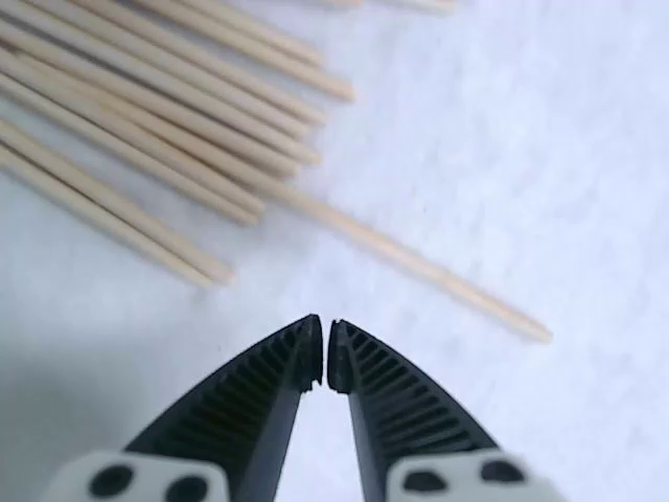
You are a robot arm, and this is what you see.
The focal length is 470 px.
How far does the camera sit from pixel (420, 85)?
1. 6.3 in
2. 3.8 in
1. 6.3 in
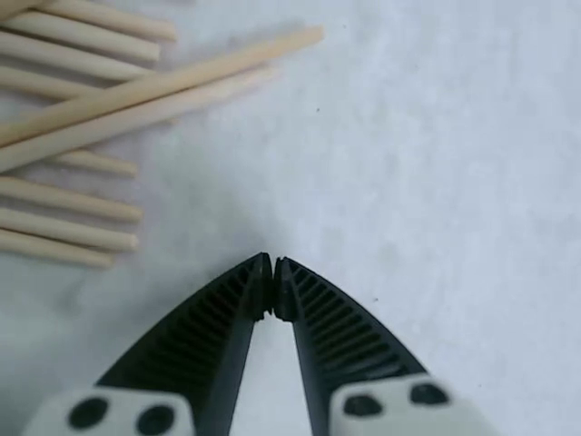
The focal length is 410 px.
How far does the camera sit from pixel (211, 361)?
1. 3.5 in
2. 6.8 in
1. 3.5 in
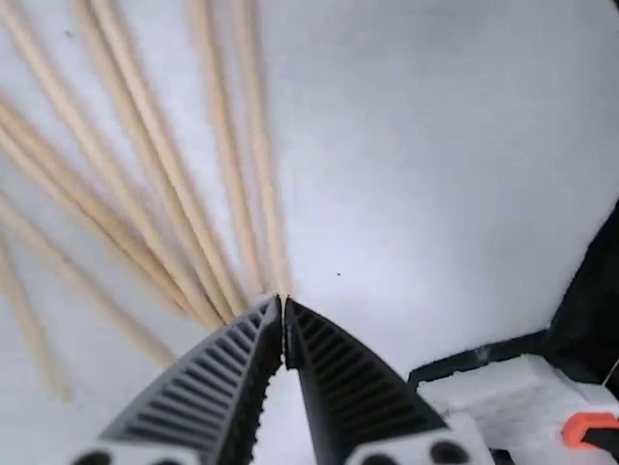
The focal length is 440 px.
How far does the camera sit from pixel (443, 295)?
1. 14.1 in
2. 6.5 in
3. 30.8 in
2. 6.5 in
